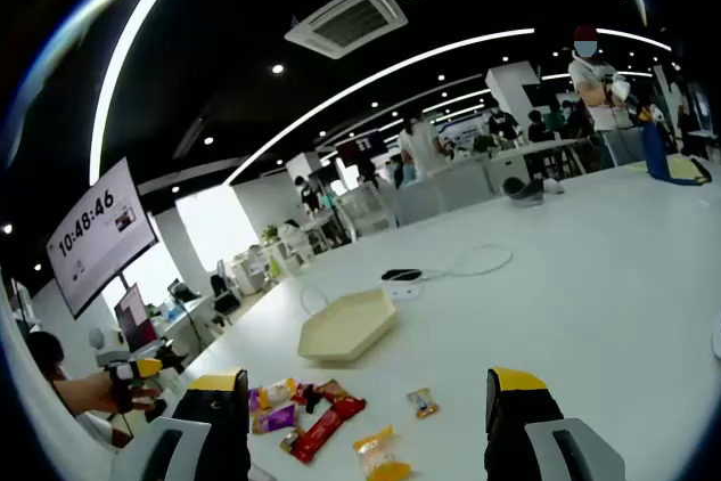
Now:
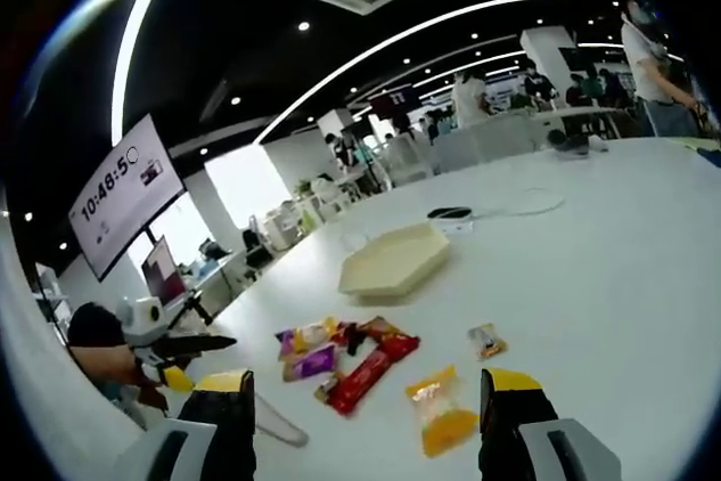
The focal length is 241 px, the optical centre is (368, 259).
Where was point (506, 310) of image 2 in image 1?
[442, 375]
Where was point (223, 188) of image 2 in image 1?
[193, 228]
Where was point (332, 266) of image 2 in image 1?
[293, 325]
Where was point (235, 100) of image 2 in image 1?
[208, 140]
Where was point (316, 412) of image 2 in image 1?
[282, 460]
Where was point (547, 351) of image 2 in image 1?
[476, 412]
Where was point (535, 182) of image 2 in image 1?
[487, 237]
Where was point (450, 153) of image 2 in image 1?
[411, 202]
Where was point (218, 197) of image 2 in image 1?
[187, 237]
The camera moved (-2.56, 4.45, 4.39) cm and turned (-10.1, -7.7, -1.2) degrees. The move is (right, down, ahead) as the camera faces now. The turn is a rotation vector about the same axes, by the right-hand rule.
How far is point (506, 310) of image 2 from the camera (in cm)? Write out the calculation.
Same point in image 1: (442, 375)
Lens distortion: too large to triangulate
Depth by eye ≈ 23.5 cm
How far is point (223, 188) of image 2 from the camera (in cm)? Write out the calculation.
Same point in image 1: (193, 228)
Lens distortion: too large to triangulate
Depth by eye ≈ 414.7 cm
